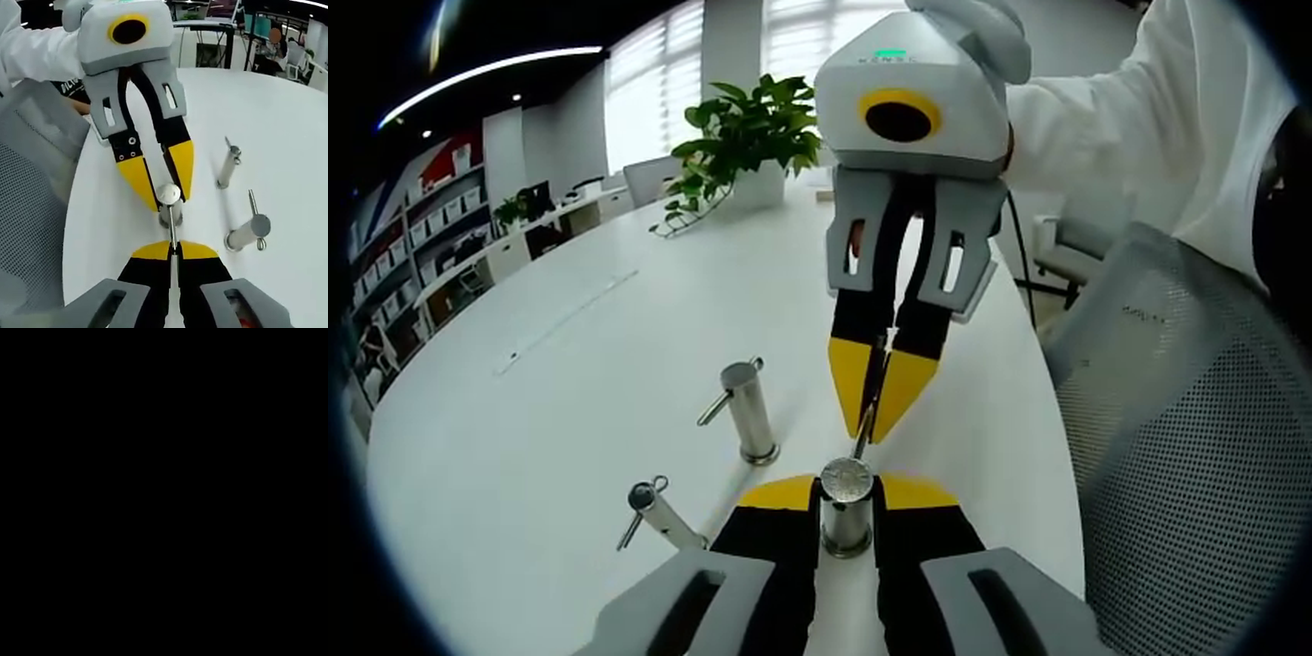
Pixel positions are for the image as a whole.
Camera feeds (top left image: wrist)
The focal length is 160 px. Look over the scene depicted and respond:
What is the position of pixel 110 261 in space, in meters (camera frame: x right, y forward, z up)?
(-0.059, 0.143, -0.106)

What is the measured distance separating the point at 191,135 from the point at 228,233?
159mm

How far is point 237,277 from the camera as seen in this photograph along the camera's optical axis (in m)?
0.122

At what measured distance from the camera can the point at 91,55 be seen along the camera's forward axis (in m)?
0.087

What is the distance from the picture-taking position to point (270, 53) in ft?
4.572

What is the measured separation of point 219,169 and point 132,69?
163 mm

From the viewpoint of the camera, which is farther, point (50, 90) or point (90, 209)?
point (50, 90)

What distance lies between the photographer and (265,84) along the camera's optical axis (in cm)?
39.6

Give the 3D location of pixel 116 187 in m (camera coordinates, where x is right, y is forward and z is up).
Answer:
(-0.062, 0.202, -0.030)

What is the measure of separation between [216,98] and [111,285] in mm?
369

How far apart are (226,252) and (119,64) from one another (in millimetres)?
207

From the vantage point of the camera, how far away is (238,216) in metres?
0.166

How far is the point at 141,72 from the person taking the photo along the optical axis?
0.122 metres

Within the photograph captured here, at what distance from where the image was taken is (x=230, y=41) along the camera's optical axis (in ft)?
1.838

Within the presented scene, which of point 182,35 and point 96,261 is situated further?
point 182,35

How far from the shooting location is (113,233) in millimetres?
164

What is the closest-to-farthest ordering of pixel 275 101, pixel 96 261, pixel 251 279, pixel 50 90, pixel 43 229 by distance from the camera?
pixel 251 279 < pixel 96 261 < pixel 43 229 < pixel 50 90 < pixel 275 101

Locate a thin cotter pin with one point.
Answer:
(172, 224)
